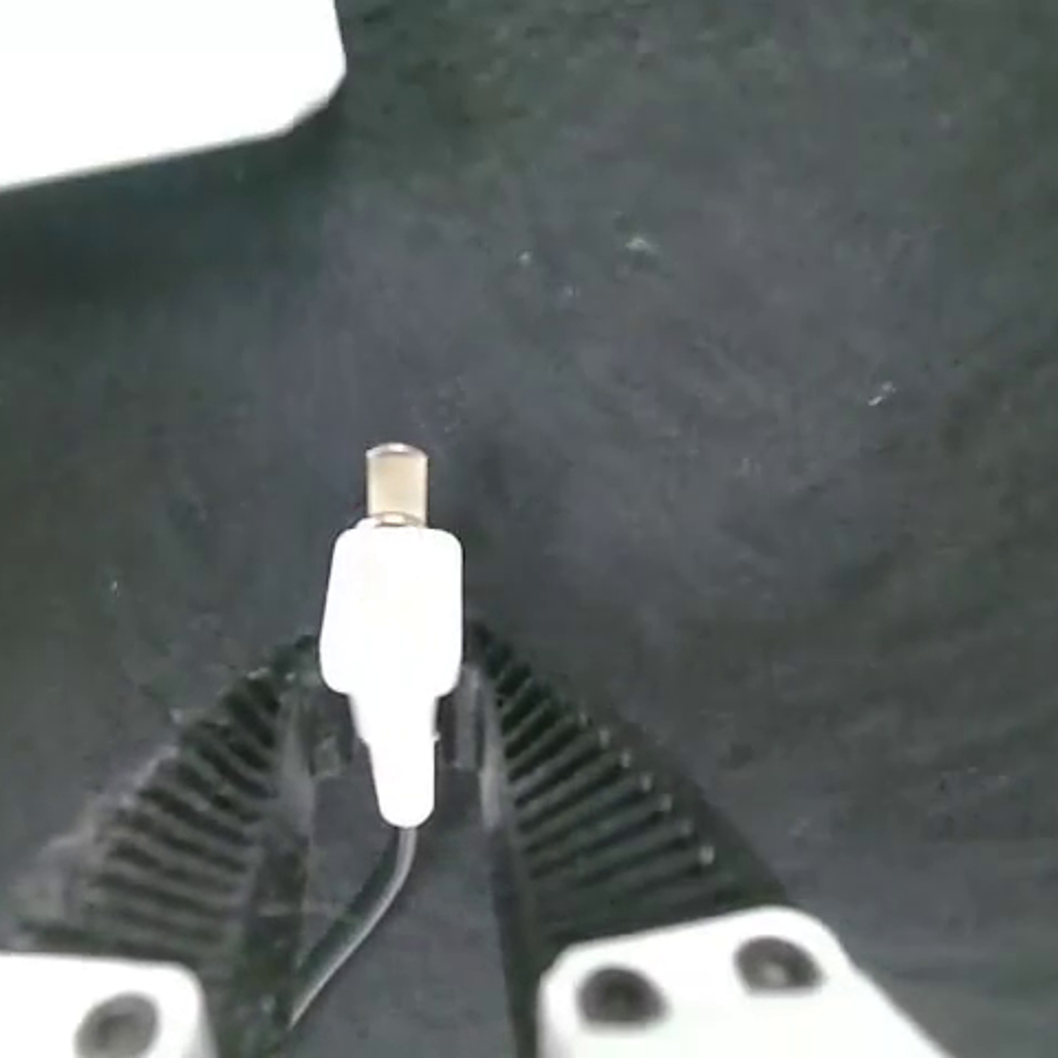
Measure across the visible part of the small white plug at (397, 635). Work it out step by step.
Physical size ≈ 1.7 cm
Edge pixels: (320, 629), (461, 640)
Size in pixels = √((461 − 320)² + (640 − 629)²) = 141 px
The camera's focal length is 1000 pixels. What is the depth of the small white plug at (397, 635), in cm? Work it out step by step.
Depth = focal length × physical size / size in pixels = 1000 × 1.7 / 141 = 12.1 cm
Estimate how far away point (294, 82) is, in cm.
10.9
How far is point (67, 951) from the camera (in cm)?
7.9
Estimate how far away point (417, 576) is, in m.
0.116
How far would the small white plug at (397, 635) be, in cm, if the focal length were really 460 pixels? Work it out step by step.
Depth = focal length × physical size / size in pixels = 460 × 1.7 / 141 = 5.5 cm
